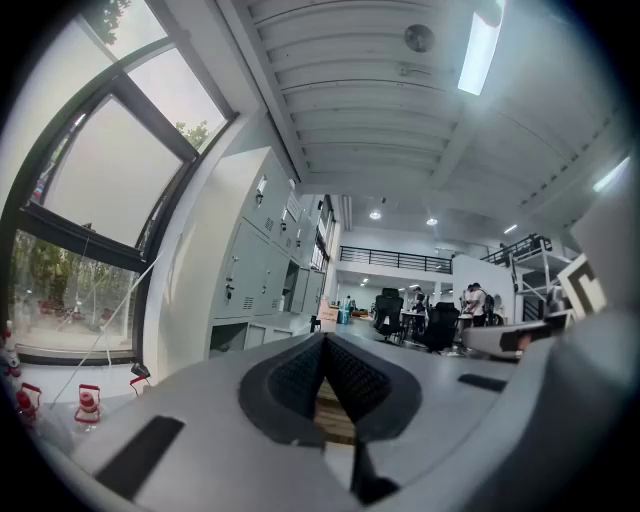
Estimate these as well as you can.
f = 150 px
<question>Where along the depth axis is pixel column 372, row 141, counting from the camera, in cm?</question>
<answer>Maybe 148.1 centimeters.</answer>
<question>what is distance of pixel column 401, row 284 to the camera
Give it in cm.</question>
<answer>That's 538.0 centimeters.</answer>
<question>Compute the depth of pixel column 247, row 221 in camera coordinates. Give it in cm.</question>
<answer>65.1 centimeters, roughly.</answer>
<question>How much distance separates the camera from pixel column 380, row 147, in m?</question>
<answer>Maybe 1.527 meters.</answer>
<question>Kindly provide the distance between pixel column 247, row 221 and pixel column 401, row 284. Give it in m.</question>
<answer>Best guess: 5.949 meters.</answer>
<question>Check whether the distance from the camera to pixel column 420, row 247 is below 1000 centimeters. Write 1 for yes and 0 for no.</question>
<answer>1</answer>
